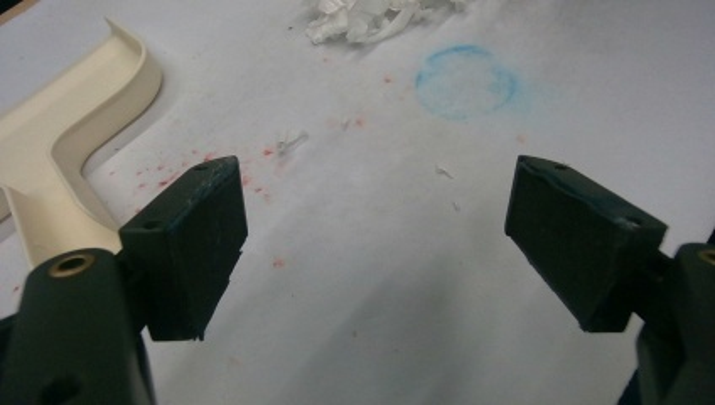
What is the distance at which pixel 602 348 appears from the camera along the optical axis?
4.23 inches

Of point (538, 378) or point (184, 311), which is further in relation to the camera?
point (538, 378)

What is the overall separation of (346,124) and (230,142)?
6.0cm

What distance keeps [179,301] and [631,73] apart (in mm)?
188

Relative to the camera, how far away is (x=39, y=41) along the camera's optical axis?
0.29 meters

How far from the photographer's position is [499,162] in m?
0.15

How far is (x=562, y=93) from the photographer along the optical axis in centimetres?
15.7

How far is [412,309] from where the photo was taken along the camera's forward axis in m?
0.12

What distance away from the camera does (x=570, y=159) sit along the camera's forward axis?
14.0 centimetres

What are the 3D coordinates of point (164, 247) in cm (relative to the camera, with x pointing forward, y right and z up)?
(6.7, -3.6, -0.8)

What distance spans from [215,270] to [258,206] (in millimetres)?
79

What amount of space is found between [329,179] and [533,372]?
0.335 feet

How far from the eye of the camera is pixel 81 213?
162mm

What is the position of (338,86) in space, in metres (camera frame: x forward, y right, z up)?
(0.188, -0.010, 0.060)

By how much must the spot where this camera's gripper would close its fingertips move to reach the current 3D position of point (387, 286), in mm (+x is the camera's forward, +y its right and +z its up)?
(23, 6, -34)

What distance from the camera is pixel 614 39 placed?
0.544 feet

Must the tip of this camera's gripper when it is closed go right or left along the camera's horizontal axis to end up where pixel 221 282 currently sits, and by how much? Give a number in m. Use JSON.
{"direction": "left", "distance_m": 0.037}

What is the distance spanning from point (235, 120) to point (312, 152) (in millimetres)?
53

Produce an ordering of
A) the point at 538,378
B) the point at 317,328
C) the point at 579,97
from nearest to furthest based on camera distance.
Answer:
the point at 538,378 → the point at 317,328 → the point at 579,97

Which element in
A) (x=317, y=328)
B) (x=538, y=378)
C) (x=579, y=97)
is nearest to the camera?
(x=538, y=378)

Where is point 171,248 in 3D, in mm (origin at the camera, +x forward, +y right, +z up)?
(68, -35, -9)

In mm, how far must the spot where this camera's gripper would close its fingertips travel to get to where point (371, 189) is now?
45

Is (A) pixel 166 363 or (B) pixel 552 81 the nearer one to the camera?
(A) pixel 166 363

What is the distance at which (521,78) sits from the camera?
166 mm

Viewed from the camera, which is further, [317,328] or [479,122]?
[479,122]

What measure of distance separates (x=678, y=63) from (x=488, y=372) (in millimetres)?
151

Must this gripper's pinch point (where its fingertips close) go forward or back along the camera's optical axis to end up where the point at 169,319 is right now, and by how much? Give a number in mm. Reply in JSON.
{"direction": "back", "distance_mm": 35}
